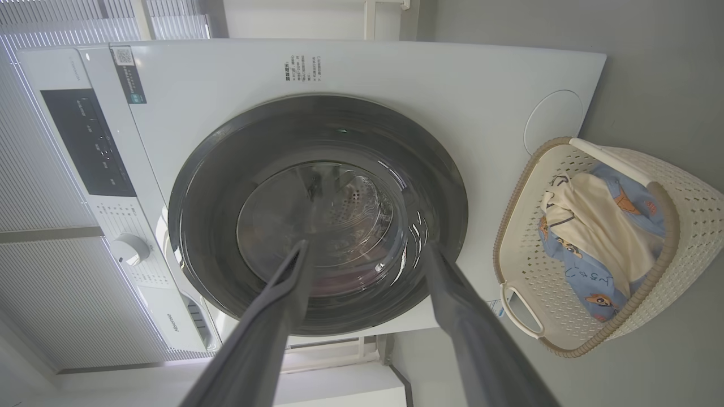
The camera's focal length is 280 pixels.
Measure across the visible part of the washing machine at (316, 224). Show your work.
Physical size ≈ 52.8 cm
Edge pixels: (312, 40), (320, 340)
Size in the image = √((320 − 312)² + (340 − 40)²) = 300 px
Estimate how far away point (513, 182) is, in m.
0.500
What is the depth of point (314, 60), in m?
0.358
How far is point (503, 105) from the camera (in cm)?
42.5
